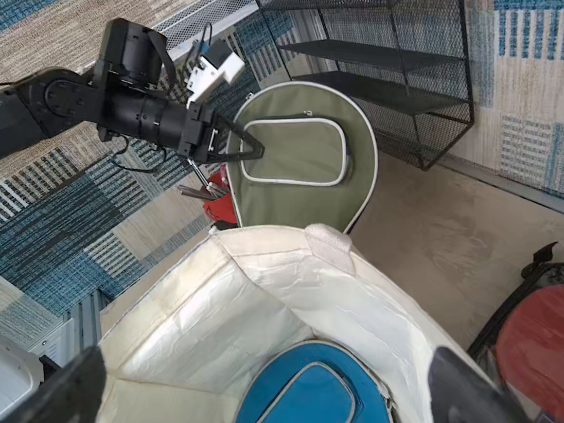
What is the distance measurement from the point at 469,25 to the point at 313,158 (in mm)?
301

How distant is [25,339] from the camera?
0.744 m

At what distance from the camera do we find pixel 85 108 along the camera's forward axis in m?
0.345

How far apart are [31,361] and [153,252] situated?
1.272 ft

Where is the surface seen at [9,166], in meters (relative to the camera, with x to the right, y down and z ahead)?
(-0.515, -0.081, 0.590)

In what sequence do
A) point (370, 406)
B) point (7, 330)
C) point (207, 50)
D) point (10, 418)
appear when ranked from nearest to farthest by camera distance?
point (10, 418), point (370, 406), point (207, 50), point (7, 330)

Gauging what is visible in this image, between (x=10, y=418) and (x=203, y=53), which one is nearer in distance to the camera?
(x=10, y=418)

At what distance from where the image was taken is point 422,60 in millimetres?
512

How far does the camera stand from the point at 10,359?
402 millimetres

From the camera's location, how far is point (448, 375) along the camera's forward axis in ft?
0.299

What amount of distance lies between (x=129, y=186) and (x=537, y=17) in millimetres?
752

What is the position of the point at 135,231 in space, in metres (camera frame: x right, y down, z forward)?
(-0.351, 0.043, 0.773)

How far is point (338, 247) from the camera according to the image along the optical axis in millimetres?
241

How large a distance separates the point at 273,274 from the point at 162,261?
63.3cm

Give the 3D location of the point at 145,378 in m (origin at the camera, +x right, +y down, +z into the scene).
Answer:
(-0.126, 0.141, 0.306)

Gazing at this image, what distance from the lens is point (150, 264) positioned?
830 millimetres

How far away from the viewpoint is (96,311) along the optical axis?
0.734 meters

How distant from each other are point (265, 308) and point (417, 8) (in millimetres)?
488

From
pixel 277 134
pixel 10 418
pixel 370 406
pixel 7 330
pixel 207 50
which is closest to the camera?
pixel 10 418

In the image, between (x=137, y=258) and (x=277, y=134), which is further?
(x=137, y=258)

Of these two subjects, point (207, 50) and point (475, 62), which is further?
point (475, 62)

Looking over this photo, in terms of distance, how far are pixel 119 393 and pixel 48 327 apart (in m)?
0.636

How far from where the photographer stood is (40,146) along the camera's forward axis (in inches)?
23.69
